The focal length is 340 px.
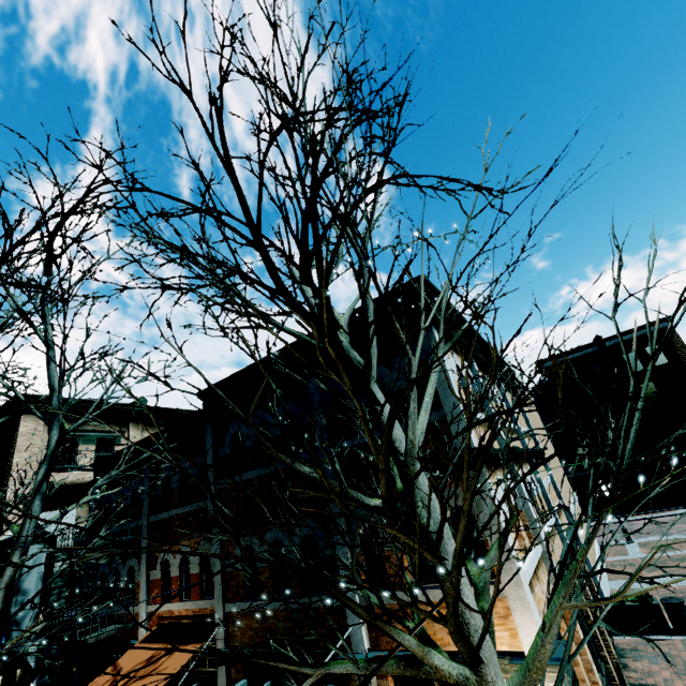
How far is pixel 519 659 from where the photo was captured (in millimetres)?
4816

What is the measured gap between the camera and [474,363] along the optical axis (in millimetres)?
9250

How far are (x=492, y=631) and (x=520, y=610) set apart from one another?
3.22 meters

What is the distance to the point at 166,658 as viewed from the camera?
27.5 feet

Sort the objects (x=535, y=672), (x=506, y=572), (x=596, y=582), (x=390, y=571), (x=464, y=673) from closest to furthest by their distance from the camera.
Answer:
(x=535, y=672) → (x=464, y=673) → (x=506, y=572) → (x=390, y=571) → (x=596, y=582)

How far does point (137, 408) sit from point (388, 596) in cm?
2374

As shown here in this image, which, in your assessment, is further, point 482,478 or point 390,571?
point 390,571

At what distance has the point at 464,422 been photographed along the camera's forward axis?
6.10m

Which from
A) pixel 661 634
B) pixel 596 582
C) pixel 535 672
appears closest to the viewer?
pixel 535 672

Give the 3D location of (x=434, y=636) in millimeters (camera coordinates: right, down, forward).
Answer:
(1521, 4864, 5691)

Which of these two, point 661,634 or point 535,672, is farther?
point 661,634

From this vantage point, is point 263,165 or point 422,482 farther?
point 422,482

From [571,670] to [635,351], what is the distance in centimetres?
832

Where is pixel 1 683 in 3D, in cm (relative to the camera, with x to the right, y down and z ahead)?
(-1247, 1243, 1253)

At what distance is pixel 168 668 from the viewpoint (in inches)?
313

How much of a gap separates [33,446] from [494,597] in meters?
22.5

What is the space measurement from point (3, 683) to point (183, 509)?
1053 centimetres

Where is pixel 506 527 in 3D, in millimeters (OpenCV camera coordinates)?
(1536, 1737, 3223)

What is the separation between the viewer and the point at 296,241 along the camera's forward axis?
284cm

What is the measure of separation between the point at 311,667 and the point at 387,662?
0.51 m

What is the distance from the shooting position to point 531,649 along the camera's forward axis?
2131 mm

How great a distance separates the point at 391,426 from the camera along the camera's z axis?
4.39ft

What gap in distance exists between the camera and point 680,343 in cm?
3047
